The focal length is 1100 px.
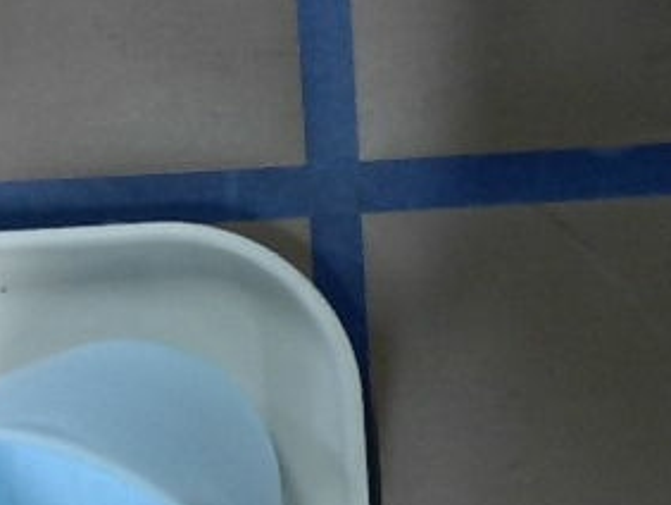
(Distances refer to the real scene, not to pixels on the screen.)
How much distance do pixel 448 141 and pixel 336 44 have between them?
0.090 feet

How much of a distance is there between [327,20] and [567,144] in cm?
5.0

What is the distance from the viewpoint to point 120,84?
0.207 metres

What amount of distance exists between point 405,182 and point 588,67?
0.131ft

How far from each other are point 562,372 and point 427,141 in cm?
5.2

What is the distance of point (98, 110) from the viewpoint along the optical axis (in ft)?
0.681

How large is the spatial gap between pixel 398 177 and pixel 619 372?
0.189ft

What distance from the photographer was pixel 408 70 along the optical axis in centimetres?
20.4

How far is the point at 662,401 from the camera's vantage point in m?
0.212

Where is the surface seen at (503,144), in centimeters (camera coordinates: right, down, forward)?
(3.1, -2.0, 20.5)

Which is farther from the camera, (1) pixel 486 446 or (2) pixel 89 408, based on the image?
(1) pixel 486 446

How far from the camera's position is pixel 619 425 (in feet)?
0.701

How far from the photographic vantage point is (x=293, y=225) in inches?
8.28

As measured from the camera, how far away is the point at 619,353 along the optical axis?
211 millimetres

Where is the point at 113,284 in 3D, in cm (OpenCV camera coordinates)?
(-4.2, 0.6, 21.0)

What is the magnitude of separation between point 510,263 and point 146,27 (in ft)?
0.264

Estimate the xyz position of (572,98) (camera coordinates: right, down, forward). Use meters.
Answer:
(0.044, -0.029, 0.203)

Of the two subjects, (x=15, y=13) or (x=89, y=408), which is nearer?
(x=89, y=408)

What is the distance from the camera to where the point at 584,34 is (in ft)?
0.660

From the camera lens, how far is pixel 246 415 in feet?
0.695
